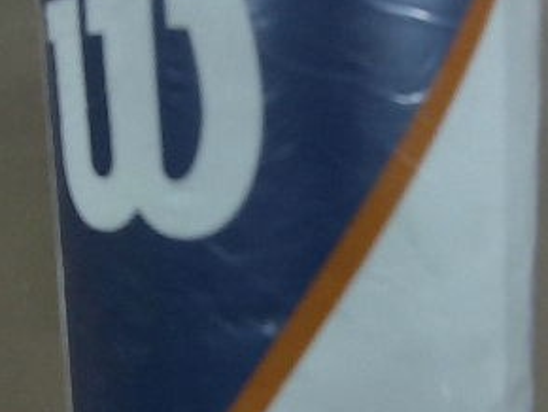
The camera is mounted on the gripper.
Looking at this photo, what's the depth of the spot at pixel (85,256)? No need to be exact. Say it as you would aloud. one hundred twenty millimetres
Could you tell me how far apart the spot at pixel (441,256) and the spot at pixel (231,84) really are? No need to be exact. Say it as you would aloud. thirty-six millimetres
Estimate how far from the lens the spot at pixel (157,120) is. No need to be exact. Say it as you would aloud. one hundred eleven millimetres
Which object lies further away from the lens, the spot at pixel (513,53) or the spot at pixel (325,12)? the spot at pixel (513,53)
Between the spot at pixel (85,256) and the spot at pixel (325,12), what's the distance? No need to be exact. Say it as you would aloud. forty-six millimetres
